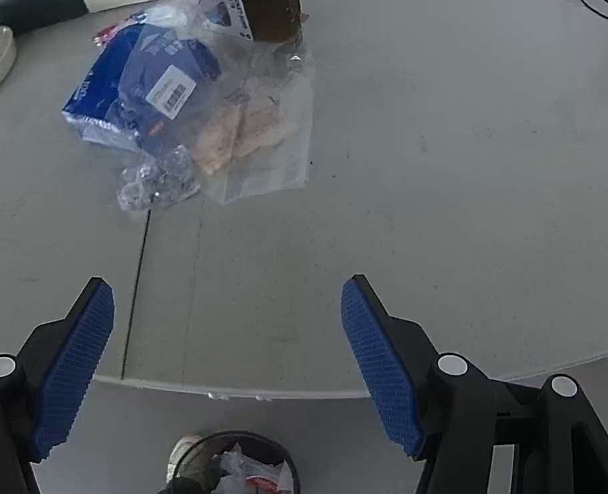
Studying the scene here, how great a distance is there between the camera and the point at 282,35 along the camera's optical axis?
420 millimetres

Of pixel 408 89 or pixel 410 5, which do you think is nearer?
pixel 408 89

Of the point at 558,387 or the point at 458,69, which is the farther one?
the point at 458,69

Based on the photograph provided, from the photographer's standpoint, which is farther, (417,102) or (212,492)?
(212,492)

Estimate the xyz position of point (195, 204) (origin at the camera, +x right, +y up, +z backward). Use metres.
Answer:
(-0.094, 0.036, -0.347)

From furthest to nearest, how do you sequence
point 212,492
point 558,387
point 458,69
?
point 212,492 → point 458,69 → point 558,387

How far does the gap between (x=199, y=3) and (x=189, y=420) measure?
941 mm

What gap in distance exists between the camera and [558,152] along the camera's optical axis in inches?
13.78

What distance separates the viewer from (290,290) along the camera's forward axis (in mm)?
313

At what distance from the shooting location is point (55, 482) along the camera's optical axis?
88.7 cm

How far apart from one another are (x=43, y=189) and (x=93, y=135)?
0.085 metres

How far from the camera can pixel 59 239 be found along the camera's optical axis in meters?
0.339

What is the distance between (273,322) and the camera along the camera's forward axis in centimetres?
30.4

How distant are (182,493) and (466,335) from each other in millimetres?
716

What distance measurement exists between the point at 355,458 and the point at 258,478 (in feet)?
0.813

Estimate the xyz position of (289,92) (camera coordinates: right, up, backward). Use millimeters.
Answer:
(-12, 155, -393)

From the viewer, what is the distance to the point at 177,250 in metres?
0.330

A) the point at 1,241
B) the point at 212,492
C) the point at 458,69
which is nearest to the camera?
the point at 1,241

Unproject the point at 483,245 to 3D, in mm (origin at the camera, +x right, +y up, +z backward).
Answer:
(149, -3, -318)

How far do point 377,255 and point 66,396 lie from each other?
0.269m

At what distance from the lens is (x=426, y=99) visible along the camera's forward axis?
1.252 ft

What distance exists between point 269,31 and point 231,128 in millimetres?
137

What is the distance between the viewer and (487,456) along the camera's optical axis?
6.2 centimetres
